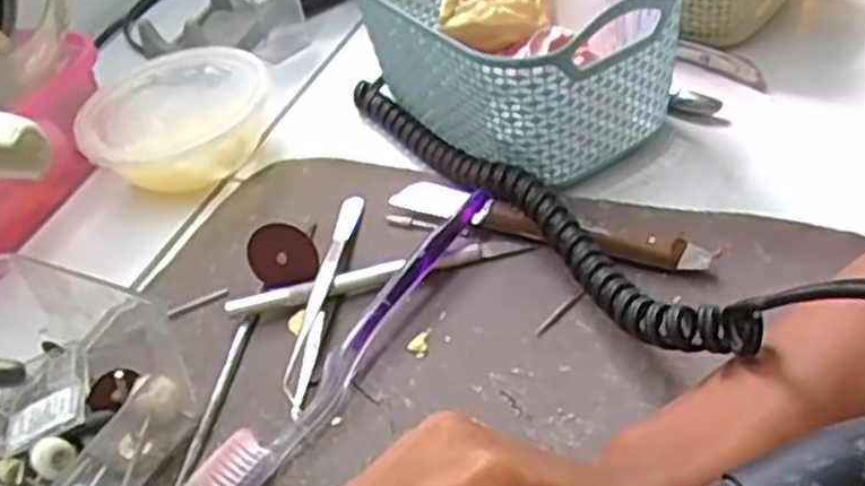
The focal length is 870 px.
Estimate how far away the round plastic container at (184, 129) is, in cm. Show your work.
Edge pixels: (74, 122), (268, 122)
True size ≈ 10.7 cm
Size in the image = 268 - 74 = 194 px
Distance = focal length × true size / size in the image = 870 × 10.7 / 194 = 48.0 cm
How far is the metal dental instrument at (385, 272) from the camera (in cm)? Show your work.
Edge pixels: (226, 314), (520, 242)
True size ≈ 13.5 cm
Size in the image = √((520 - 226)² + (314 - 242)²) = 303 px
Distance = focal length × true size / size in the image = 870 × 13.5 / 303 = 38.8 cm
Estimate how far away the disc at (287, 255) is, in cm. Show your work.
Edge pixels: (246, 257), (320, 257)
True size ≈ 3.3 cm
Size in the image = 320 - 246 = 74 px
Distance = focal length × true size / size in the image = 870 × 3.3 / 74 = 38.8 cm
